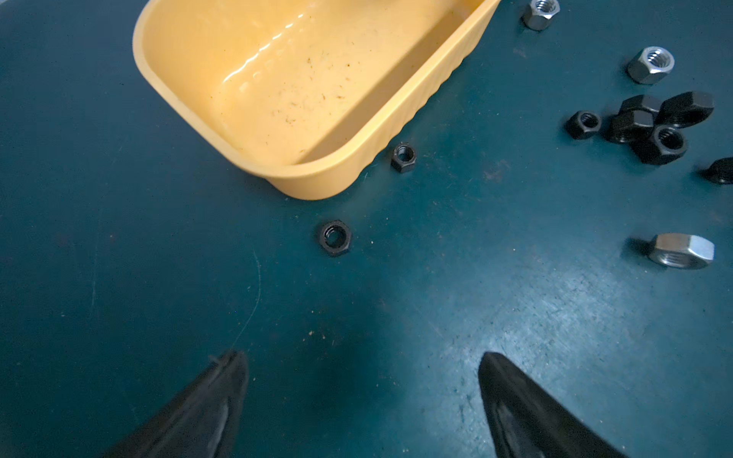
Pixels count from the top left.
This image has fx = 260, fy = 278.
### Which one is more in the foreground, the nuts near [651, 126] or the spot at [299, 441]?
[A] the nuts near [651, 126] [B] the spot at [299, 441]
[B]

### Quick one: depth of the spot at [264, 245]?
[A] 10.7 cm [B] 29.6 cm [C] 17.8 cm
[C]

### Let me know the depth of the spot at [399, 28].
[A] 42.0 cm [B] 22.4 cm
[B]

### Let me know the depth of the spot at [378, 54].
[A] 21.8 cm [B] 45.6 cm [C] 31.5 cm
[A]

